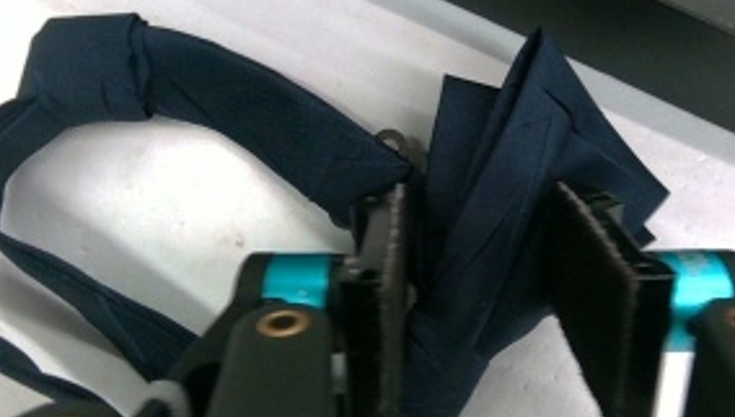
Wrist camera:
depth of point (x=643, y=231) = 110 mm.
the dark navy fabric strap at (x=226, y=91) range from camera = 107 mm.
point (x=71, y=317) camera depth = 113 mm.
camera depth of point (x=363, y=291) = 66 mm.
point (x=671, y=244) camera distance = 111 mm.
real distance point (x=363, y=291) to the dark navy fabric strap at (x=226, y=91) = 58 mm.
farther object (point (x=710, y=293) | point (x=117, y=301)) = Point (x=117, y=301).
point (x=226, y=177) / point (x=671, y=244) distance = 92 mm.
